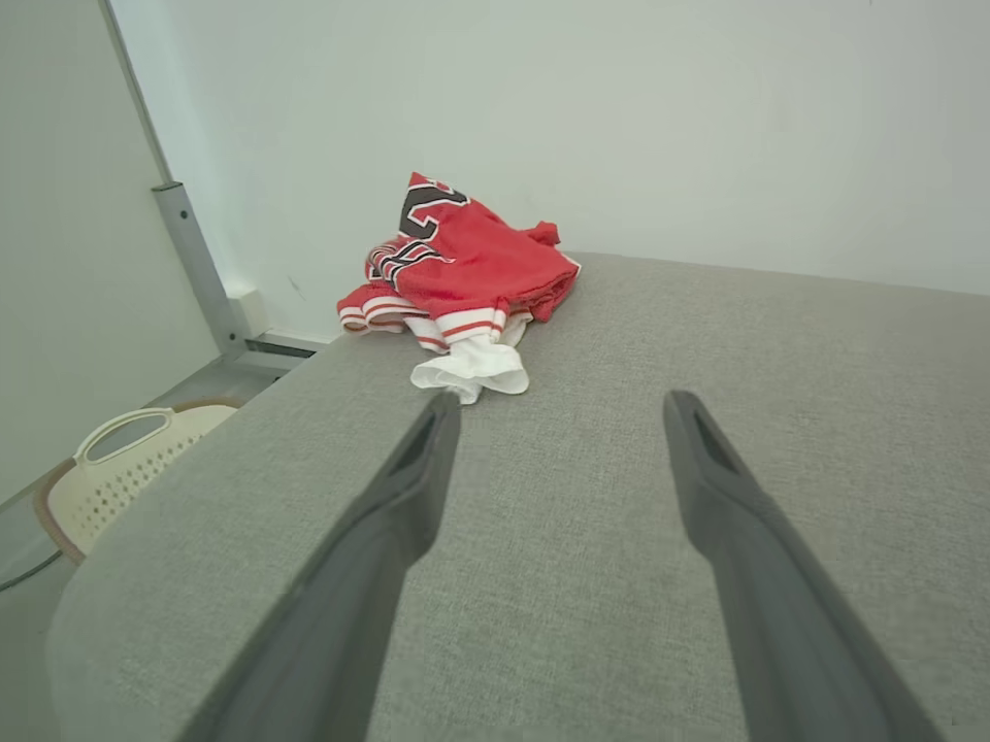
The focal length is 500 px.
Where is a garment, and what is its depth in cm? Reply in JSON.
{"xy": [470, 276], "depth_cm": 36.1}
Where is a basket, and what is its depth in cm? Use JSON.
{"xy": [90, 491], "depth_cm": 57.9}
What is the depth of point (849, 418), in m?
0.274
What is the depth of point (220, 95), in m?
0.753
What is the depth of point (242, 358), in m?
0.903
